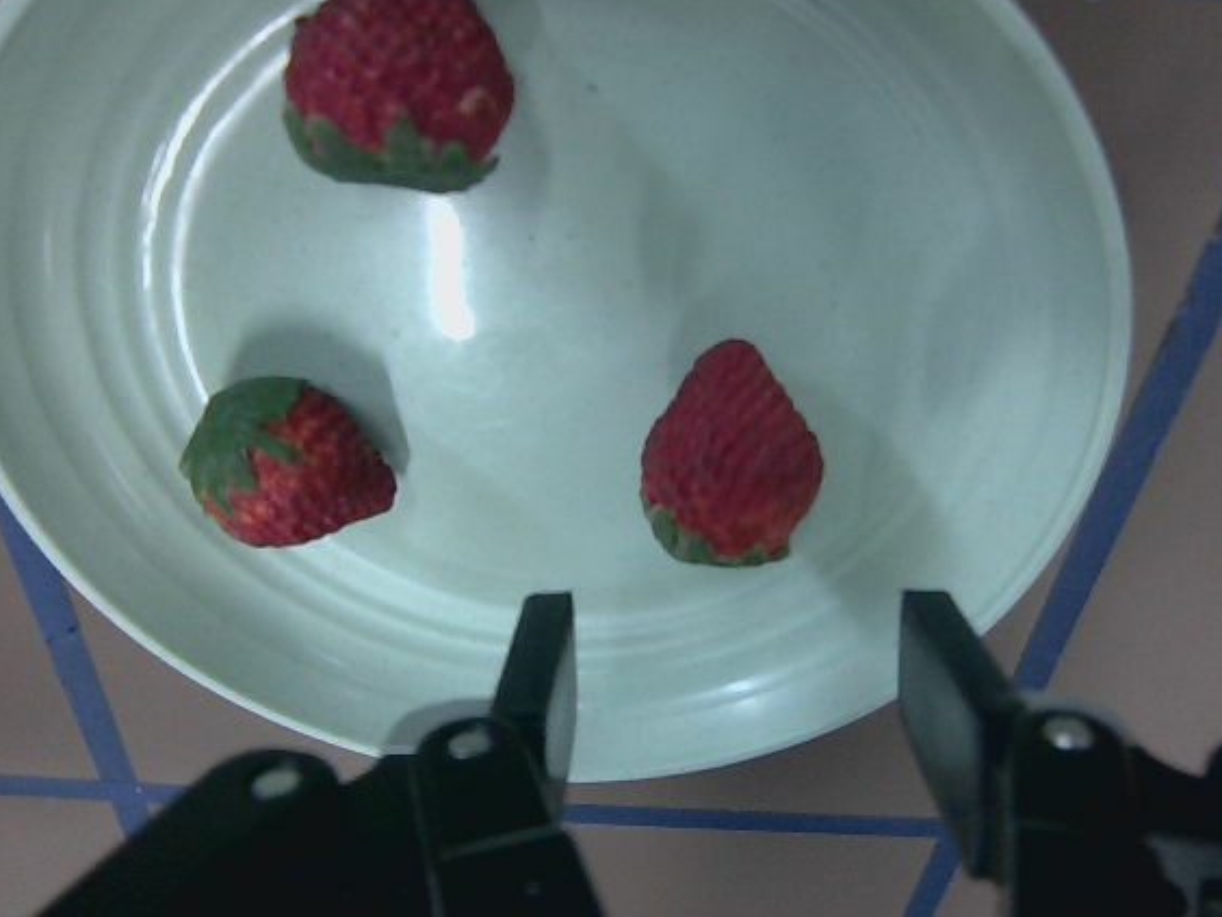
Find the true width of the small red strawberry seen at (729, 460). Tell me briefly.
Maybe 3.2cm.
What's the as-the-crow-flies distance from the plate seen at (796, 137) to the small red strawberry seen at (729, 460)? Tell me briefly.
Approximately 5.6cm.
